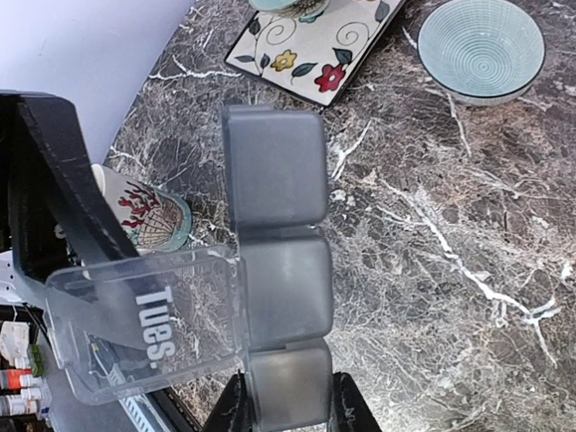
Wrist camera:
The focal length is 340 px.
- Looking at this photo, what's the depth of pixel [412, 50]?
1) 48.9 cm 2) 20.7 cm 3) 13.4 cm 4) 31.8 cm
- 4
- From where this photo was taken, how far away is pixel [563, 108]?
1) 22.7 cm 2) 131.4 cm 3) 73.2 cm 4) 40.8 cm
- 1
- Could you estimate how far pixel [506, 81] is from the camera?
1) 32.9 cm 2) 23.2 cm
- 2
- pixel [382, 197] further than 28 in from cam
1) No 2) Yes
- 1
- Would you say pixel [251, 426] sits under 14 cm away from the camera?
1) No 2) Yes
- 2
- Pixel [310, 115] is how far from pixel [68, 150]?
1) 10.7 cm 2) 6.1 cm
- 2
